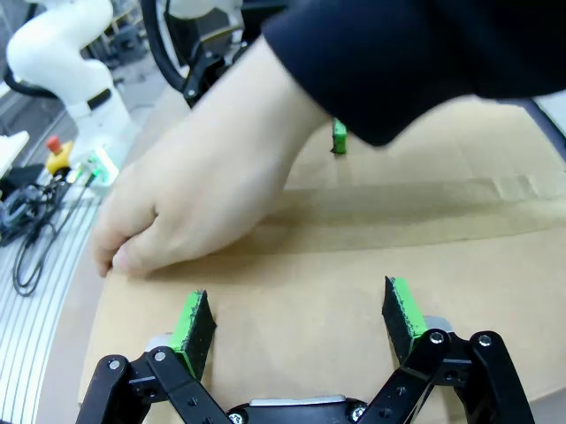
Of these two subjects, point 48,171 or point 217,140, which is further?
point 48,171

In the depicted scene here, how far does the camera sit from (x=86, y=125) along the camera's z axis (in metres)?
0.55

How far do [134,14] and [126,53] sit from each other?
0.97 metres

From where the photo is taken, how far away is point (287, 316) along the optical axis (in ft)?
0.49

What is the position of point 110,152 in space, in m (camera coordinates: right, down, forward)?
(-0.355, -0.138, 0.591)

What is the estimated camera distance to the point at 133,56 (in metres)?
3.32

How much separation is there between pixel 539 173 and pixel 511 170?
25 millimetres

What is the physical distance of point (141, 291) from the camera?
17.0 centimetres

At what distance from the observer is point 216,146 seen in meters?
0.14

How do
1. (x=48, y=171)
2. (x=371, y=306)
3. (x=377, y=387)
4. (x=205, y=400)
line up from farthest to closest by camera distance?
1. (x=48, y=171)
2. (x=371, y=306)
3. (x=377, y=387)
4. (x=205, y=400)

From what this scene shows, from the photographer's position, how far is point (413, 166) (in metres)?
0.20

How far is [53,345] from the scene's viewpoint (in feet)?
0.87

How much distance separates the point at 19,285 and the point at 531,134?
82.5 centimetres

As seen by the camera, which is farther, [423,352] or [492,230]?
[492,230]

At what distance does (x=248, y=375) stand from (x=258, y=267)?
0.06m

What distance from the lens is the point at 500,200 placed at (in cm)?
16.9

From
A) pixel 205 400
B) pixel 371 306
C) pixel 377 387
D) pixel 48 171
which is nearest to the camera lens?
pixel 205 400

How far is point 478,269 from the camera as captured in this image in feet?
0.48

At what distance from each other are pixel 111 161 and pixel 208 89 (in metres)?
0.46

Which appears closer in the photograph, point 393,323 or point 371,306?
point 393,323

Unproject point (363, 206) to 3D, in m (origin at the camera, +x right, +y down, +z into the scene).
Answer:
(0.048, -0.008, 0.187)

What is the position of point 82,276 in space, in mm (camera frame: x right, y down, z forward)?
(-231, 66, 319)
